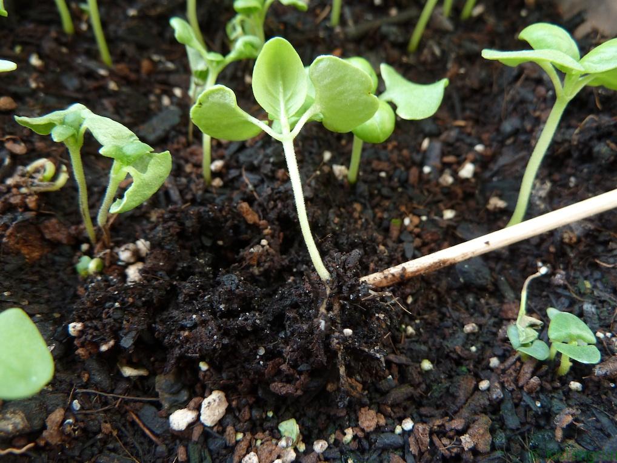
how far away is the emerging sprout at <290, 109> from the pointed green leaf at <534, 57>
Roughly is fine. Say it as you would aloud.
Two inches.

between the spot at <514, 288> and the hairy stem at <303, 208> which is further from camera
The spot at <514, 288>.

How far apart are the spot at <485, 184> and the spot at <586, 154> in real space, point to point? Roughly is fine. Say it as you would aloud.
One inch.

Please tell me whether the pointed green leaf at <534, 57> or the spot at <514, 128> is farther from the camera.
The spot at <514, 128>.

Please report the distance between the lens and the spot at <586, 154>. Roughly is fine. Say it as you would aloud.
Six inches.

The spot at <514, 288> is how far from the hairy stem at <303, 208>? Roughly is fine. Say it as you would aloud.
Two inches.

